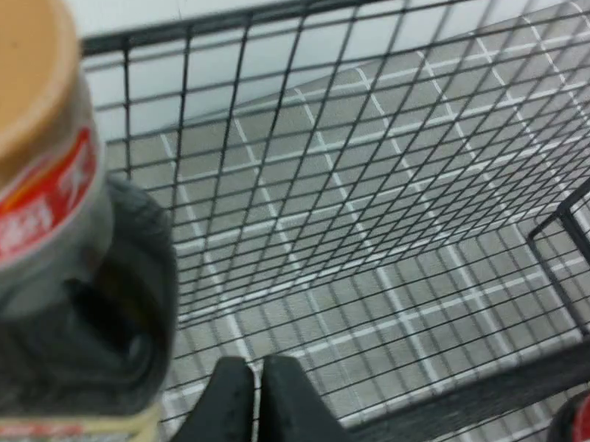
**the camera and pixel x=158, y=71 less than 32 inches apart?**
Yes

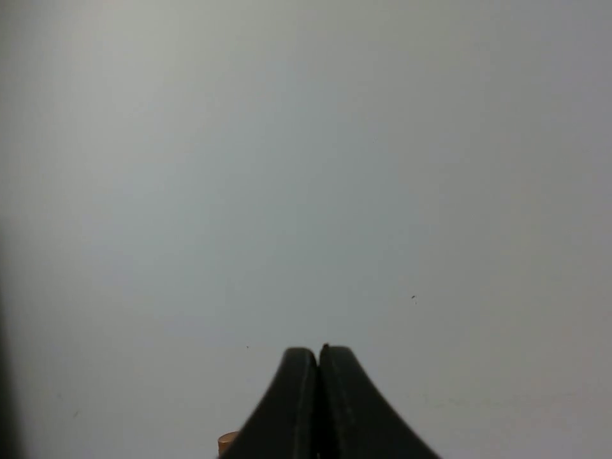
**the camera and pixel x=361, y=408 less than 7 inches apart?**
Yes

